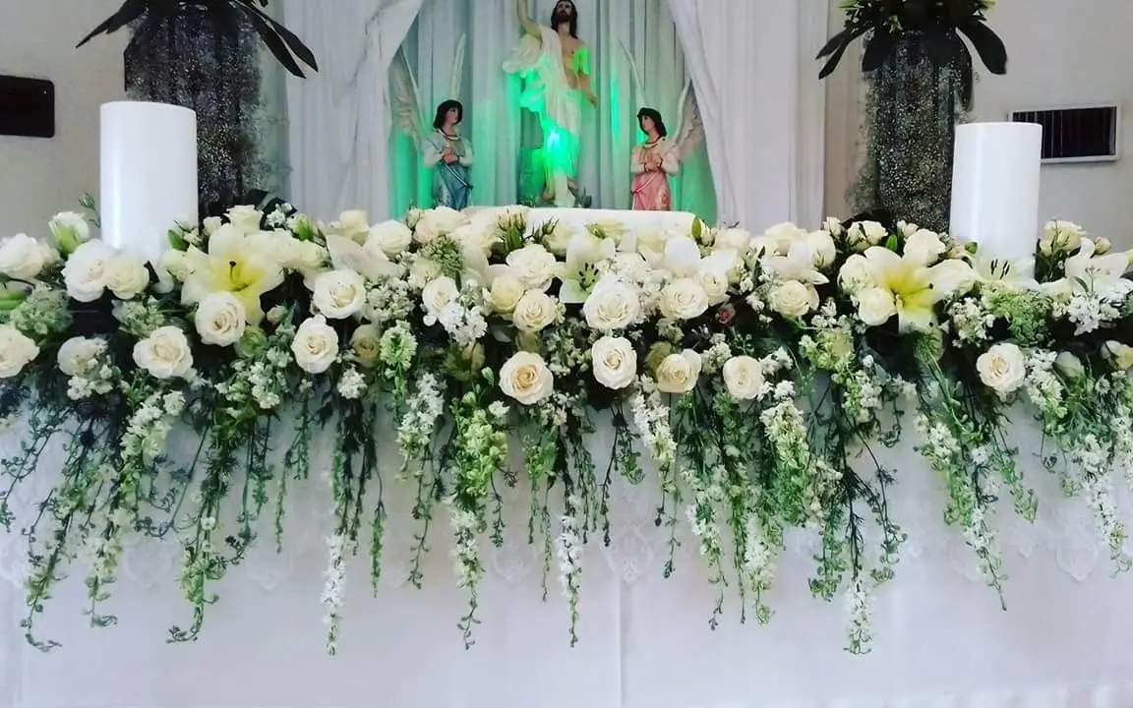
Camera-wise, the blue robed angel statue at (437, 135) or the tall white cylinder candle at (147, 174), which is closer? The tall white cylinder candle
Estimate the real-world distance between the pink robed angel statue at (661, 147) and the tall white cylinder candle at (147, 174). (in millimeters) 1953mm
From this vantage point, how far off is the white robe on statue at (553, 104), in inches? 127.5in
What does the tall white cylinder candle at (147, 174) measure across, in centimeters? 11.7cm
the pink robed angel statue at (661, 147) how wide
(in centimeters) 15.3cm
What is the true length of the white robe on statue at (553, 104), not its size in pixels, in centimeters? 47.8cm
